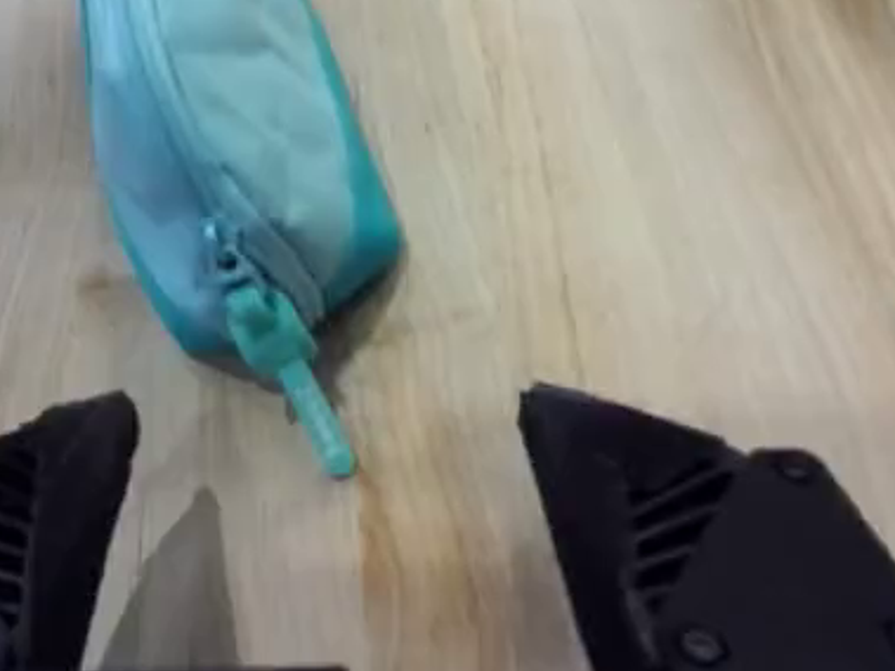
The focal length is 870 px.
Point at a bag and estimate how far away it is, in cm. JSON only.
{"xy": [242, 178], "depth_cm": 20.5}
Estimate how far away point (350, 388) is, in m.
0.24
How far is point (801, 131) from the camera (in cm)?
25.1
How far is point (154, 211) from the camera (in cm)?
22.5
